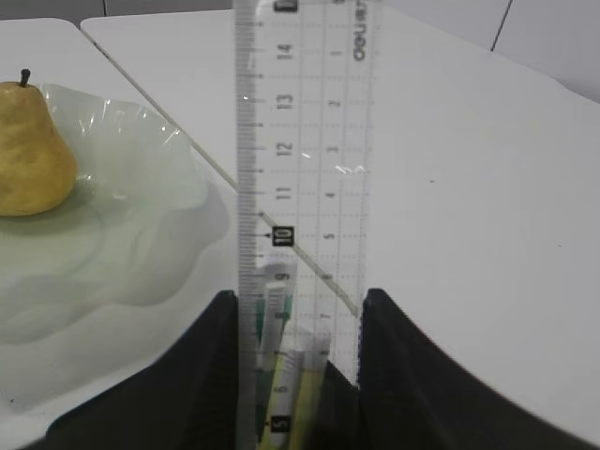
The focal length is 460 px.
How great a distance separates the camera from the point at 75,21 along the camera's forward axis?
3.700ft

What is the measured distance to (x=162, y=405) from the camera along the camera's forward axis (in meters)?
0.069

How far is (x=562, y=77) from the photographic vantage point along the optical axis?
2.414 ft

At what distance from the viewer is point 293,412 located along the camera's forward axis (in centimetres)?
11.0

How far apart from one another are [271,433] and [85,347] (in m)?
0.178

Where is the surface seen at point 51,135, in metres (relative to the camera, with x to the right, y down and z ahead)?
(-0.163, -0.047, 0.302)

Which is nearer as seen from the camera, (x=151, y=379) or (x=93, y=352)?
(x=151, y=379)

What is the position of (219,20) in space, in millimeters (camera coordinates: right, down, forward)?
(-131, -297, 735)

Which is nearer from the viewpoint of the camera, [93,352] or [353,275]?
[353,275]

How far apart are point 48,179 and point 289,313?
254mm

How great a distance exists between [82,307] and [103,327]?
0.019 metres

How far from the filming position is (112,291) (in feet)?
0.914

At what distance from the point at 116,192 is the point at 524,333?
30.2 cm

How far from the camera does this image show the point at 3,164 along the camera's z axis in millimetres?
281

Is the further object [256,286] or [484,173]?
[484,173]

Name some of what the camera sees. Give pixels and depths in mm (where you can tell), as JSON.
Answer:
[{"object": "pear", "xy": [33, 151], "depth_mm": 290}, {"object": "transparent ruler", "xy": [300, 141]}, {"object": "wavy green plate", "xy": [142, 187], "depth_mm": 340}]

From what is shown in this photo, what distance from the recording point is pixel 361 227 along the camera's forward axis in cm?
10.2

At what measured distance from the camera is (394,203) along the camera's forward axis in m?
0.401
